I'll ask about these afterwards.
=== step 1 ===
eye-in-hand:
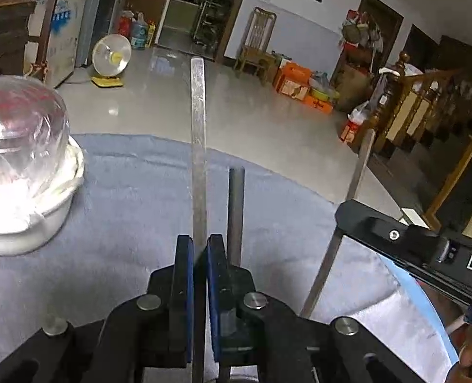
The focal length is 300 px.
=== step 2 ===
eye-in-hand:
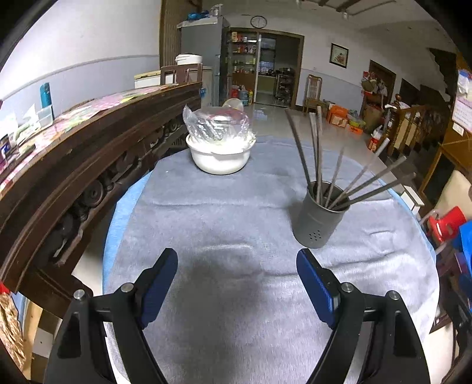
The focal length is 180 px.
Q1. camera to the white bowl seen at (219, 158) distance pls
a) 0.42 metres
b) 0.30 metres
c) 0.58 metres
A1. a) 0.42 metres

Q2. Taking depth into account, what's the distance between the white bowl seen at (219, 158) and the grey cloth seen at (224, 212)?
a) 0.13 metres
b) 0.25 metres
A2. a) 0.13 metres

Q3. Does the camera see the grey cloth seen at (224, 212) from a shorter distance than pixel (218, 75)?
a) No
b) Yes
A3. b) Yes

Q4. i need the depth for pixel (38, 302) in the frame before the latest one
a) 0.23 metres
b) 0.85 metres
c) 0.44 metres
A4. a) 0.23 metres

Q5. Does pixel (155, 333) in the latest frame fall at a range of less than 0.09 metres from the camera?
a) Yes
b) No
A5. b) No

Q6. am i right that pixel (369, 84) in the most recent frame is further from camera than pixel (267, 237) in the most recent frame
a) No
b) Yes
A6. b) Yes

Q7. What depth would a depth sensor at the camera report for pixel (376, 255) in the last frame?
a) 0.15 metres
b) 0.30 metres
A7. b) 0.30 metres

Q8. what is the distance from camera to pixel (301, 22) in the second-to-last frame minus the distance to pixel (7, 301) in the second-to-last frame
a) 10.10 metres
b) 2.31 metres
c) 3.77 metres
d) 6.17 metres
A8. c) 3.77 metres

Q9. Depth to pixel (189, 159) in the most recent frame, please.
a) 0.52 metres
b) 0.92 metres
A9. a) 0.52 metres

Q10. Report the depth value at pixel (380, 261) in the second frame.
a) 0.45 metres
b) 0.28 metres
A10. b) 0.28 metres

